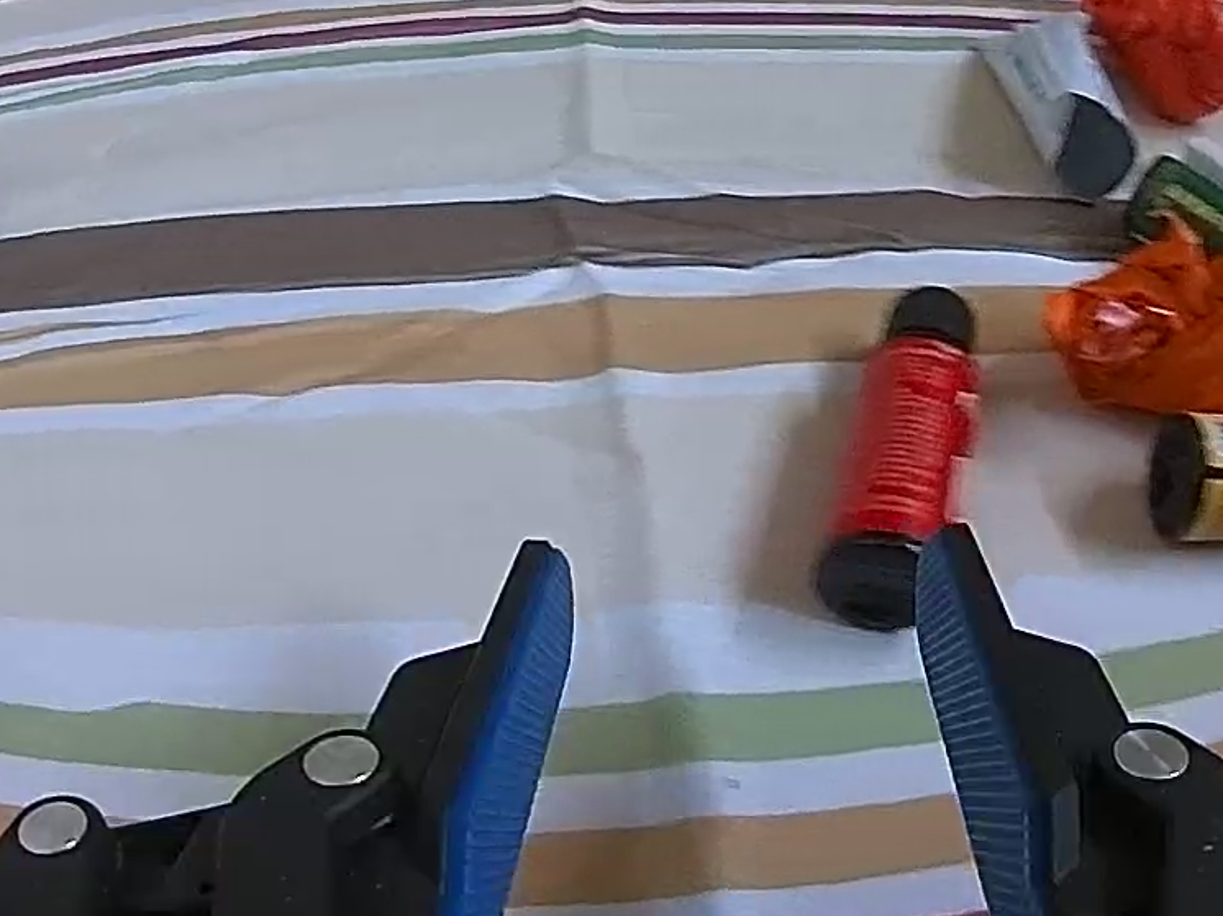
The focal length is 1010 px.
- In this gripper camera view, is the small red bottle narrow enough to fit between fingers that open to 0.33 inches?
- No.
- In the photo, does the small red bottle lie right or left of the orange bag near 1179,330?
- Left.
